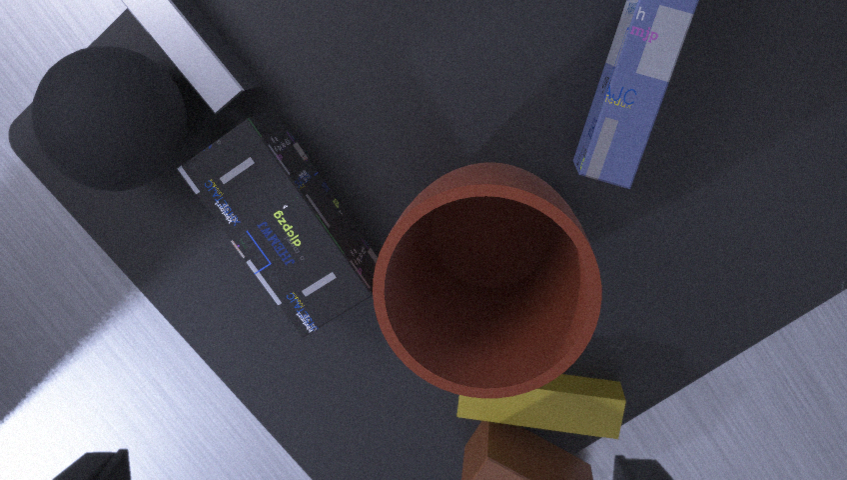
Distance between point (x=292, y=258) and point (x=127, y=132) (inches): 3.3
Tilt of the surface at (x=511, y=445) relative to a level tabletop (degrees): 90
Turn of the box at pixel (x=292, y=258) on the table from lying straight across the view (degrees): 56
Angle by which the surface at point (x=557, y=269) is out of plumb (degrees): 10
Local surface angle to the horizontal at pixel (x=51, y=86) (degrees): 39
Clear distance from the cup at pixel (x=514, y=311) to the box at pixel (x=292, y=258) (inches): 0.7
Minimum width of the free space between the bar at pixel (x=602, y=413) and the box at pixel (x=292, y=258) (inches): 2.4
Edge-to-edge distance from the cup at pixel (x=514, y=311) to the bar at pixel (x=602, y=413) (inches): 1.4
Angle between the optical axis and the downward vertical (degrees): 18
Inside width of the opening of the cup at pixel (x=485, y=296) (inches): 2.8
